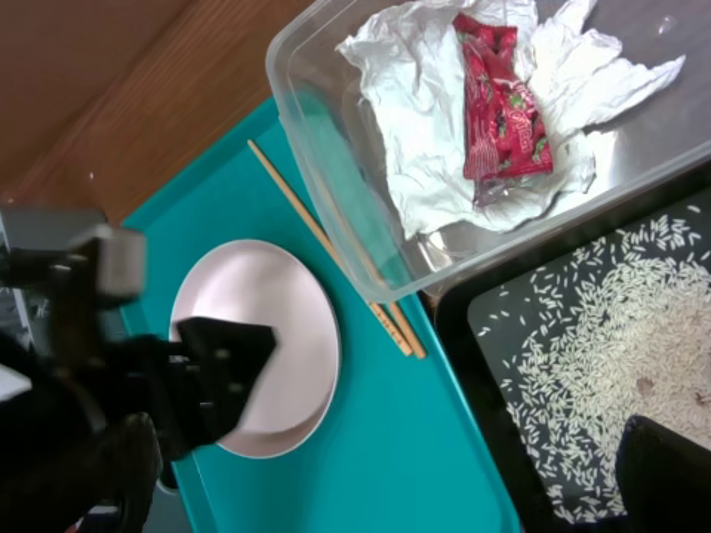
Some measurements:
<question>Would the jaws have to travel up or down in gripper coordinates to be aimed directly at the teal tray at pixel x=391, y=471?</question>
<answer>down</answer>
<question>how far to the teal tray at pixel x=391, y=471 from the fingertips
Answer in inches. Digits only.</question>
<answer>12</answer>
